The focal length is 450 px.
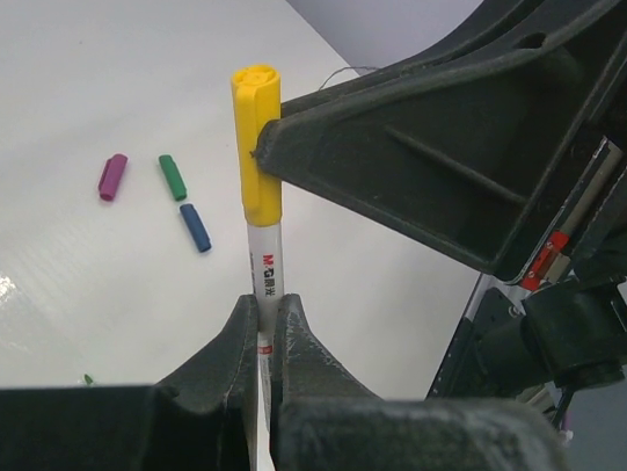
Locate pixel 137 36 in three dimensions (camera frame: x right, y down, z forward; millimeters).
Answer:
(-179, -202, 446)

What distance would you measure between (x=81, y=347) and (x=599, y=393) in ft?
1.873

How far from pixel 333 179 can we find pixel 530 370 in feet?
1.235

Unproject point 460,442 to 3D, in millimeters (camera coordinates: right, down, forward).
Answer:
(10, 15, 32)

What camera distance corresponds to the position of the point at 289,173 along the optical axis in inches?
4.52

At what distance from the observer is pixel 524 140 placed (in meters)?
0.136

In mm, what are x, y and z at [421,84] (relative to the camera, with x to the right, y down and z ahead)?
(28, -40, 118)

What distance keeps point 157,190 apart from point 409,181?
0.946ft

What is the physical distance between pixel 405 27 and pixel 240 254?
1.416ft

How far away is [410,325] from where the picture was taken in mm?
448

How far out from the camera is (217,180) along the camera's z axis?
40.9cm

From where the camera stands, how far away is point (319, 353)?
0.096m

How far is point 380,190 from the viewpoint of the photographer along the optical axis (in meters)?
0.127

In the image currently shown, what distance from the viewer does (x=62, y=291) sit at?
291 mm

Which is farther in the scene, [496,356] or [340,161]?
[496,356]

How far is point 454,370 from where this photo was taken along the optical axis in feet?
1.447

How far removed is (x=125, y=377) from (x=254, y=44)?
1.371 ft

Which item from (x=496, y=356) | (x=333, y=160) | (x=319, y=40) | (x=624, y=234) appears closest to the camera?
(x=333, y=160)

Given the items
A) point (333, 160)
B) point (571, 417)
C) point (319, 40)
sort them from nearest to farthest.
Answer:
1. point (333, 160)
2. point (571, 417)
3. point (319, 40)

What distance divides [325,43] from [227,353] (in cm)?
62.1

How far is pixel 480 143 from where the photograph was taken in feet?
0.436

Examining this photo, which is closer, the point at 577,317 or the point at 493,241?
the point at 493,241
